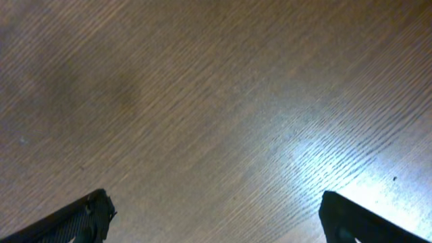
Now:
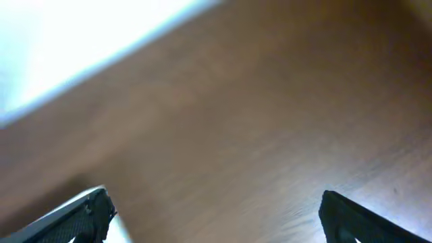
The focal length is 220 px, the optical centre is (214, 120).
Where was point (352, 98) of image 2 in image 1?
[337, 30]
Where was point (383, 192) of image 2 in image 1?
[381, 184]
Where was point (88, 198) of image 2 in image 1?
on the gripper
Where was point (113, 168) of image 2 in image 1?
out of view
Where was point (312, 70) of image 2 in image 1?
out of view
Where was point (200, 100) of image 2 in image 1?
[31, 84]
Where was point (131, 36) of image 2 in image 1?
out of view
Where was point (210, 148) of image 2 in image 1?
[83, 179]
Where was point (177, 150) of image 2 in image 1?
[14, 198]
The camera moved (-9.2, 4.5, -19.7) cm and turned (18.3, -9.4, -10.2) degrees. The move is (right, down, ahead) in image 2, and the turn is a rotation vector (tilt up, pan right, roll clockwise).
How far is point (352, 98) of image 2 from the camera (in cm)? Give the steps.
In image 1: (337, 30)
Lens distortion: small
With the camera's turn undone = (337, 30) rotated by (-18.3, 9.4, 10.2) degrees = (389, 126)
Shift in x = 389 - 352 = 37 px
Pixels from centre = 389 - 214 = 175 px
Depth = (focal length · move right - pixels from centre · move ahead) / shift = (220 · (-9.2) - 175 · (-19.7)) / 37 = (-2024 - (-3447.5)) / 37 = 1423.5 / 37 = 38.5 cm
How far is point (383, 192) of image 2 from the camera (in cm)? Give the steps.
In image 1: (381, 184)
Lens distortion: small
With the camera's turn undone = (381, 184) rotated by (-18.3, 9.4, 10.2) degrees = (466, 340)
Shift in y = 340 - 192 = 148 px
Pixels from centre = 340 - 120 = 220 px
Depth = (focal length · move down - pixels from centre · move ahead) / shift = (220 · 4.5 - 220 · (-19.7)) / 148 = (990 - (-4334)) / 148 = 5324 / 148 = 36.0 cm
